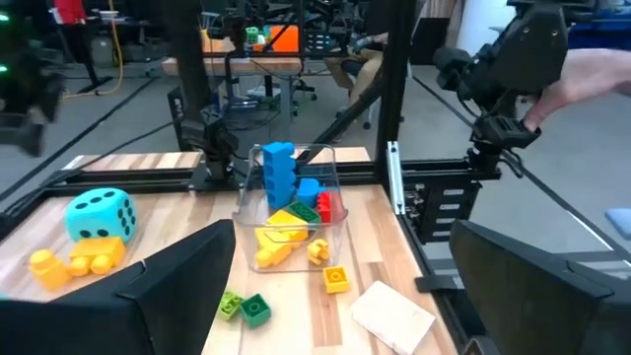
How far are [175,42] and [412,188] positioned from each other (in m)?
0.576

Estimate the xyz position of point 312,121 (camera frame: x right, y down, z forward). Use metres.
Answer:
(-0.054, -0.578, 3.148)

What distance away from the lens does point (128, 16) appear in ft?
13.124

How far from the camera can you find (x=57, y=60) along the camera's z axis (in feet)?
1.453

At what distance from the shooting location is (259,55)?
1879 millimetres

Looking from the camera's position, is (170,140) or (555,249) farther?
(170,140)

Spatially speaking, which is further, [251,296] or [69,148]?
[69,148]

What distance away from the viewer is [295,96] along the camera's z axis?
3.726 m

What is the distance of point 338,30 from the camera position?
1.816 metres

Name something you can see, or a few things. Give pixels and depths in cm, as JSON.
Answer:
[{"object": "yellow brick", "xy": [44, 261], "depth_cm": 45.8}]

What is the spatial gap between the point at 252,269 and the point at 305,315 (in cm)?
11.8

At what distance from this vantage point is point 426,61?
5.074 meters

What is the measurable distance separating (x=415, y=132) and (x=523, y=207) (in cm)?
124.7

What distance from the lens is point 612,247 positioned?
1.742 meters

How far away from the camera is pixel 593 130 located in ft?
10.287

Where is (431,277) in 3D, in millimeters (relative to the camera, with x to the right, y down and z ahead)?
(177, 151, 494)

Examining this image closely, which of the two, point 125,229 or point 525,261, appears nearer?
point 525,261

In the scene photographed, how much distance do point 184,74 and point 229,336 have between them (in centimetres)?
43.4
